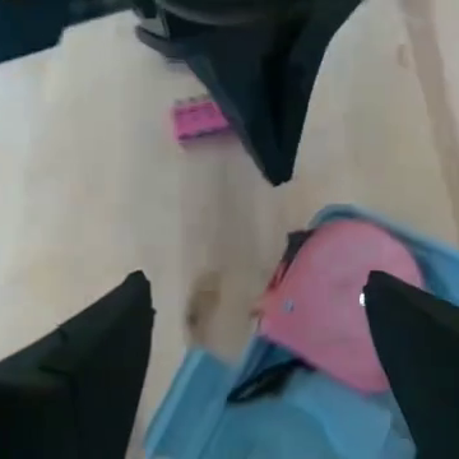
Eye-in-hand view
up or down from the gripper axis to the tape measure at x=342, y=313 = Down.
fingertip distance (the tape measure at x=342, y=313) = 2 inches.
